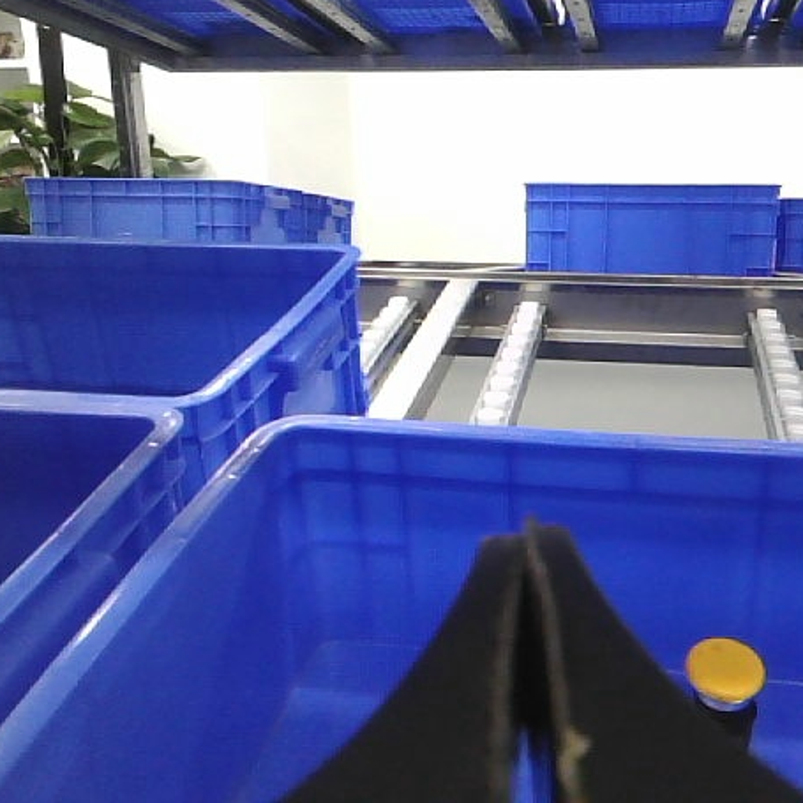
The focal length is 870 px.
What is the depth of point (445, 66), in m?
2.132
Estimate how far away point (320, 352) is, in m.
0.705
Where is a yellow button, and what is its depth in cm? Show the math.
Position in the image: (722, 666)
Edge pixels: (687, 670), (765, 670)
Apparent size = 765 - 687 = 78 px
Real size ~ 3.8 cm
Depth = focal length * real size / apparent size = 870 * 3.8 / 78 = 42.4 cm
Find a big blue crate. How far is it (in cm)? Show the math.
Position in the image: (581, 228)
Edge pixels: (528, 228), (775, 230)
Apparent size = sqrt((775 - 528)**2 + (230 - 228)**2) = 247 px
Real size ~ 42.3 cm
Depth = focal length * real size / apparent size = 870 * 42.3 / 247 = 149.0 cm
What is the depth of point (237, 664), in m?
0.458
